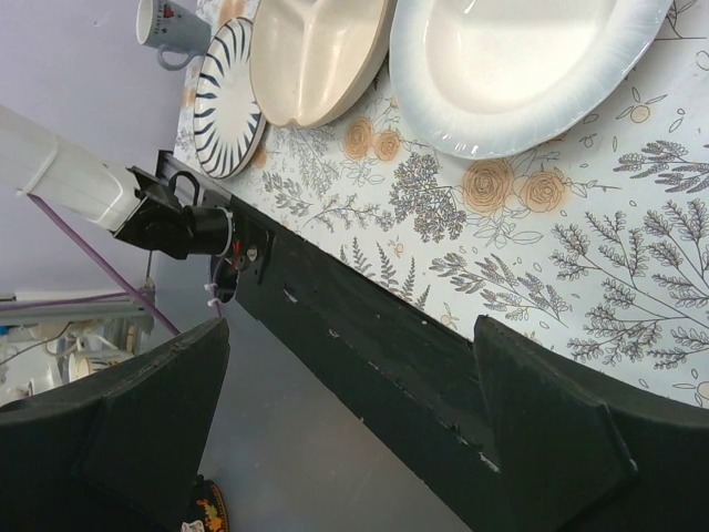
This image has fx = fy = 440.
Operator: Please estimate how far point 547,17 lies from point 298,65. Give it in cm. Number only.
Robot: 25.7
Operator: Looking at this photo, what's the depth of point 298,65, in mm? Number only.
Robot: 448
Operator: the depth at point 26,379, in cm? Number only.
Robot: 125.1
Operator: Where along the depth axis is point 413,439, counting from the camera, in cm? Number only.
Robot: 35.1
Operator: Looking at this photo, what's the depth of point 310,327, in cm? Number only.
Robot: 45.6
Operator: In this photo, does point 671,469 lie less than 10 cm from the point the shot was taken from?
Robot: yes
